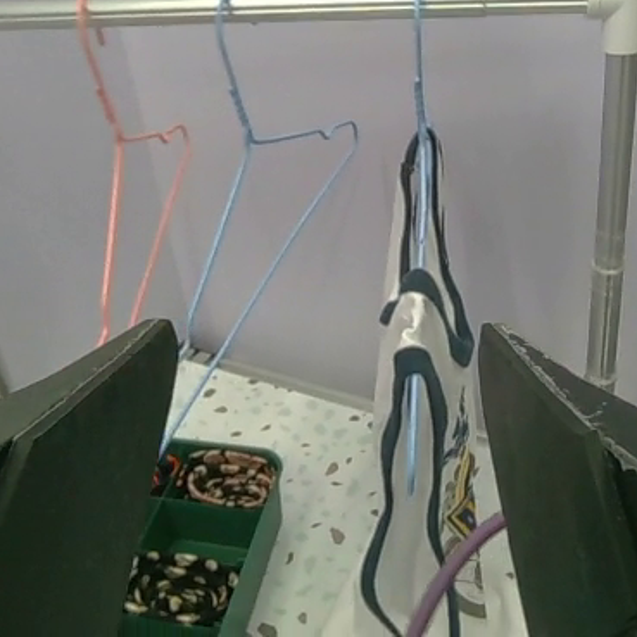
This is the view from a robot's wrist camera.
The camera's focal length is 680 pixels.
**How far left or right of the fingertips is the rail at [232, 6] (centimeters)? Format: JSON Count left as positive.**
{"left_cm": 7.4}

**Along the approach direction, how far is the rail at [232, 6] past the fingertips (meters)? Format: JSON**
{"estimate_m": 0.316}

